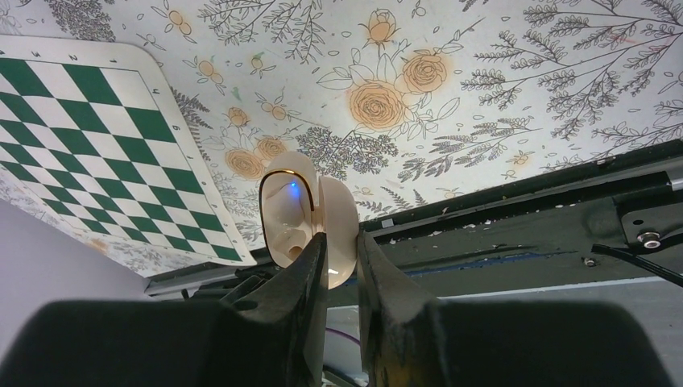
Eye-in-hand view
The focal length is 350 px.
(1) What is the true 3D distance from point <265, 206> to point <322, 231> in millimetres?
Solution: 27
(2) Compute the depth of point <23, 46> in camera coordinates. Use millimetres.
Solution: 279
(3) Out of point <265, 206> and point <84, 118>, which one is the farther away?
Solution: point <84, 118>
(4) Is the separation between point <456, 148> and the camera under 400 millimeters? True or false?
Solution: True
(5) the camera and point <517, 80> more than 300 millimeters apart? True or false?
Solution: False
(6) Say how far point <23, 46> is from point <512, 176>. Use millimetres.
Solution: 402
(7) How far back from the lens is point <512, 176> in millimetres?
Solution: 265
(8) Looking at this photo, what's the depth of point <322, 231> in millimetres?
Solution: 141
